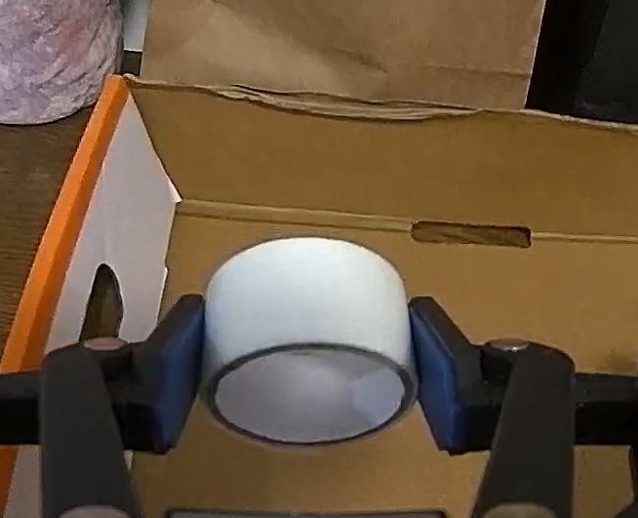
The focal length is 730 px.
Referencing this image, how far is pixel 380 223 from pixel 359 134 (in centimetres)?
5.0

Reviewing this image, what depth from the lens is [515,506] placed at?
0.225ft

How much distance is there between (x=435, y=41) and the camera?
13.52 inches

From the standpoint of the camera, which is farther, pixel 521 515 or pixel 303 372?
pixel 303 372

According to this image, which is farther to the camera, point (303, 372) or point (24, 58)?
point (24, 58)

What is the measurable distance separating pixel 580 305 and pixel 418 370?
20.4 centimetres

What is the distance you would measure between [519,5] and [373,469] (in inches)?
8.99

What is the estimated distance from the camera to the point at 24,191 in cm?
32.4

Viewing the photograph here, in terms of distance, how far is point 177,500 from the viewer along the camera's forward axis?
9.07 inches

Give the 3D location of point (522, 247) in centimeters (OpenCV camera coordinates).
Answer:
(9.7, -0.4, 33.9)

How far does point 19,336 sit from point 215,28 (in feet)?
0.763

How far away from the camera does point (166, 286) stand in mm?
291

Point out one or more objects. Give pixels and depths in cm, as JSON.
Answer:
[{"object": "white tape roll", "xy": [308, 341], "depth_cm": 12.7}, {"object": "empty orange-edged cardboard box", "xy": [509, 165], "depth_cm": 31.3}]

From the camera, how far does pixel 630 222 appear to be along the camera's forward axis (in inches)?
13.38

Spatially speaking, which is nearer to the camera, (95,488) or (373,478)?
(95,488)

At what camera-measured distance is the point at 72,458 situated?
0.075 metres

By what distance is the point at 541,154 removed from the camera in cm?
30.9

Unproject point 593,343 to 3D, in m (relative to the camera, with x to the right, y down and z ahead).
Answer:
(0.118, 0.040, 0.300)
